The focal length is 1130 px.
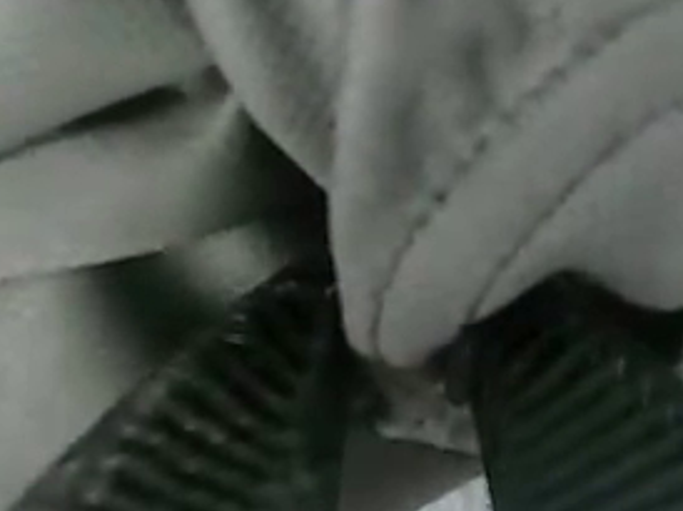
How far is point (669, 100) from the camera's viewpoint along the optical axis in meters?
0.112

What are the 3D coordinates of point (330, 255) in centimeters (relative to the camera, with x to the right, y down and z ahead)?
(-0.1, 0.0, 12.8)

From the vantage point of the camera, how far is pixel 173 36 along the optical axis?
0.118 metres

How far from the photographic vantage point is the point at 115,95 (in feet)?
0.394

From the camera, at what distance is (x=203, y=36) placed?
11.6 cm

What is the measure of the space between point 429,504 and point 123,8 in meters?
0.069

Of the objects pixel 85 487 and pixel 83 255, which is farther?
pixel 83 255

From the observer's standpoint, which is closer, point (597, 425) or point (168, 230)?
point (597, 425)

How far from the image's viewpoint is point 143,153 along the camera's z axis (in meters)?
0.123

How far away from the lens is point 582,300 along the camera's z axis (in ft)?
0.387

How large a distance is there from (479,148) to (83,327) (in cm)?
4.7

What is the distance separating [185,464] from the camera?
0.099m

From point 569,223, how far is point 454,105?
0.055ft

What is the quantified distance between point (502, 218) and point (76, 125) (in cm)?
4.6

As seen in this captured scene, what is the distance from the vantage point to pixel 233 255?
5.03 inches

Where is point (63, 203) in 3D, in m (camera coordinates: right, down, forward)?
(-0.029, -0.006, 0.124)

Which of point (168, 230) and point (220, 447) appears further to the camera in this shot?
point (168, 230)

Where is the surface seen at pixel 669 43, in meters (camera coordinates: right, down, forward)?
(0.033, -0.021, 0.110)

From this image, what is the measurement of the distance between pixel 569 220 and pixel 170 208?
42 millimetres

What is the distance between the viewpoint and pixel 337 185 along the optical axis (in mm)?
116
